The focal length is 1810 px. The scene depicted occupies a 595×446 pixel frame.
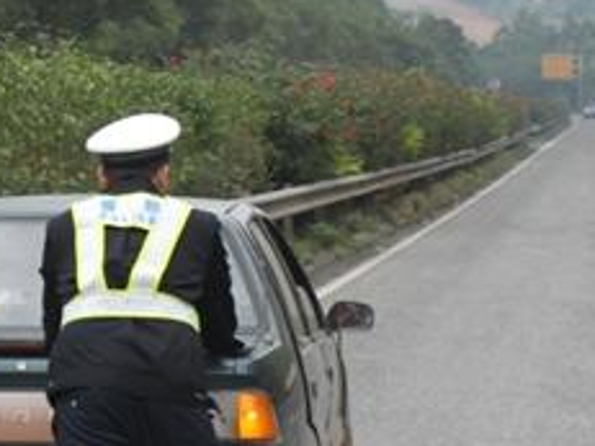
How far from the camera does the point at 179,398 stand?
487 centimetres

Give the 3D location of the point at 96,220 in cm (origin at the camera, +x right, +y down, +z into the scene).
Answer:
(-55, -1, 496)

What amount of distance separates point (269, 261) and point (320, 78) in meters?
19.0

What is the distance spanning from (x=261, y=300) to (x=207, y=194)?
37.5 ft

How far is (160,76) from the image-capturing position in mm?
18802

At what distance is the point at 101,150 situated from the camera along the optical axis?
499 cm

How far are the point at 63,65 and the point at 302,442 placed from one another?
1032cm

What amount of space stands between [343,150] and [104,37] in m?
54.6

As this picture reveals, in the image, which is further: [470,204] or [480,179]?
[480,179]

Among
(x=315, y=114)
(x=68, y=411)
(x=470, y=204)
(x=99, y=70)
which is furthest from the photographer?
(x=470, y=204)

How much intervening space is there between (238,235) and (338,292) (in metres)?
10.7

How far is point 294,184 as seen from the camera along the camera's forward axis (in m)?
23.4

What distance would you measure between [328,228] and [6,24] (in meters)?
54.1

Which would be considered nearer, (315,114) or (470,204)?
(315,114)

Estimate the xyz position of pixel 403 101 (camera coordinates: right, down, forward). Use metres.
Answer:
(1.82, -2.09, 31.21)

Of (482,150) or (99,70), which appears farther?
(482,150)

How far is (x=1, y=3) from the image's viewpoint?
74757 millimetres

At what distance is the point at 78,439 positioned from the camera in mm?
4840

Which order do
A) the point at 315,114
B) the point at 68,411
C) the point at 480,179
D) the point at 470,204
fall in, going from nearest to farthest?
the point at 68,411 < the point at 315,114 < the point at 470,204 < the point at 480,179

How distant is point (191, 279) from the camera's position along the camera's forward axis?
16.3 feet

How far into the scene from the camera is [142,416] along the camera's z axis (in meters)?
4.86

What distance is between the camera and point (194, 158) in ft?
58.3

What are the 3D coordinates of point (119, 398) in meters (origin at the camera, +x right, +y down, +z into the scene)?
(-0.47, 0.46, 4.81)
